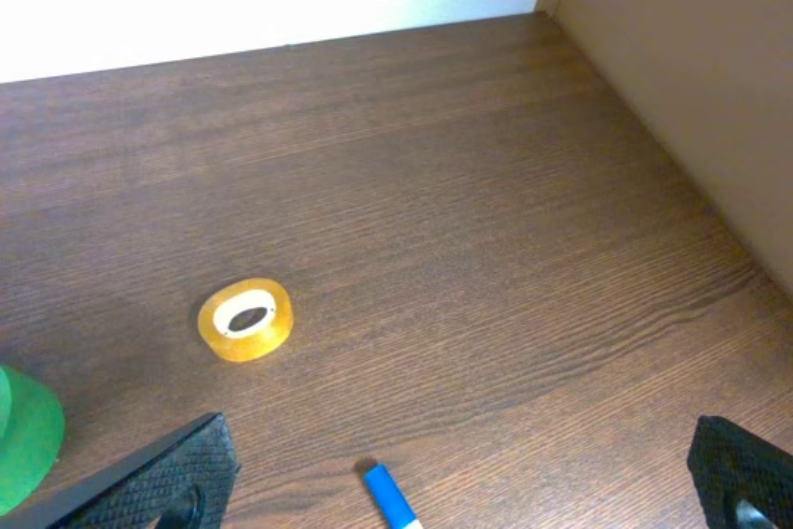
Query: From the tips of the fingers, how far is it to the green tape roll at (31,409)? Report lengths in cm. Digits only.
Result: 29.2
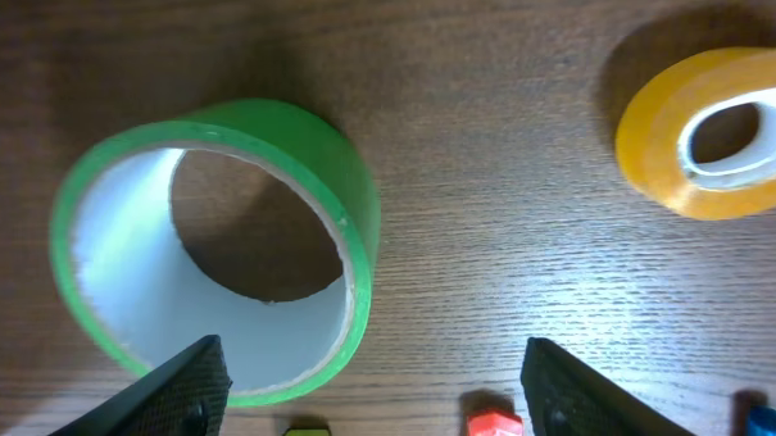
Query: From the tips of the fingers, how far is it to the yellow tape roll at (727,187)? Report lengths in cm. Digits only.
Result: 12.1
